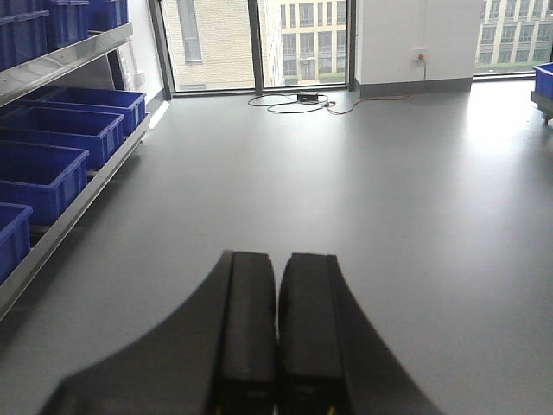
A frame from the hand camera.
Between the point at [428, 239] and the point at [301, 369], the greater distance from the camera belongs to the point at [428, 239].
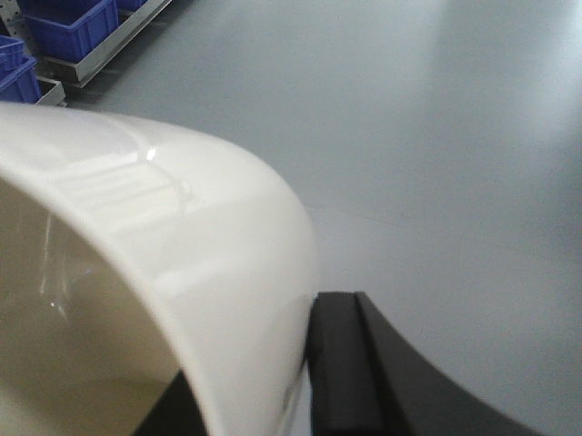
Between the white bin at [183, 218] and the grey floor at [436, 136], the greater distance from the camera belongs to the grey floor.
